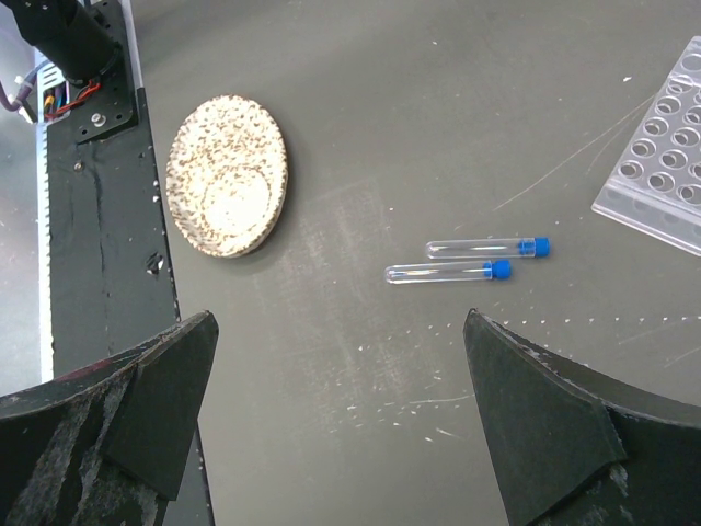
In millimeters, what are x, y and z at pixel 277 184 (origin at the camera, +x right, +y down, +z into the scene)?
(-61, -69, 361)

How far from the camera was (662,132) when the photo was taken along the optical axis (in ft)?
0.924

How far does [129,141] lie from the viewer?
1.402 feet

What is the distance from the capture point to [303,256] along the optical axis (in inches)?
13.54

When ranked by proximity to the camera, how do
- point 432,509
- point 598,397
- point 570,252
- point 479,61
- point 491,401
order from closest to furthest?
point 598,397
point 491,401
point 432,509
point 570,252
point 479,61

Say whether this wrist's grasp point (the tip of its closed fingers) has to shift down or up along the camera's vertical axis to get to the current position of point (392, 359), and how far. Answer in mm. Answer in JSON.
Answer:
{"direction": "down", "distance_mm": 45}

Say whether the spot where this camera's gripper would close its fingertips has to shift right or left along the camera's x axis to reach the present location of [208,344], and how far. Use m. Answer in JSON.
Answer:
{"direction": "left", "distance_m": 0.043}

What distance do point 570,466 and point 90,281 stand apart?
0.403m

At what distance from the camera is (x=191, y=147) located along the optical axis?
400 millimetres

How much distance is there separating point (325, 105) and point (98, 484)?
364mm

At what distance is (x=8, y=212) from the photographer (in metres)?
0.427

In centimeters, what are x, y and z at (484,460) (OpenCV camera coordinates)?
(8.5, 12.2, 26.9)

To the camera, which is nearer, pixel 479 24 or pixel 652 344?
pixel 652 344

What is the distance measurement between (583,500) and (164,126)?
0.455 meters

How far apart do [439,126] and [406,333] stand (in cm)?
17.5

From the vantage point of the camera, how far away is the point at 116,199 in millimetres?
404

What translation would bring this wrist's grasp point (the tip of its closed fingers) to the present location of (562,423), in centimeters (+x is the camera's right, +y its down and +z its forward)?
(4.5, 1.0, -6.6)

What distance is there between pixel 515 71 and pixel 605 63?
0.069m

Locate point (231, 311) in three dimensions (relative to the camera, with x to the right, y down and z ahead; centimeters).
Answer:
(-9.4, 3.6, 34.2)

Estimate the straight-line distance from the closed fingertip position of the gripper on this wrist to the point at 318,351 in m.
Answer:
0.173

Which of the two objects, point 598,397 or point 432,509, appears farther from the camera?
point 432,509

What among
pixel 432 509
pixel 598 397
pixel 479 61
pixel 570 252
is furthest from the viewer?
pixel 479 61

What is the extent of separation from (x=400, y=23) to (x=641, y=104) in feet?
0.721

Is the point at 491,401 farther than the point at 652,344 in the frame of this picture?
No

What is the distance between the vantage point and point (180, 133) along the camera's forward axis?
0.406 meters

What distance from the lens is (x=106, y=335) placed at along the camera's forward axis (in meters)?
0.355

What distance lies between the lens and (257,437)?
304mm
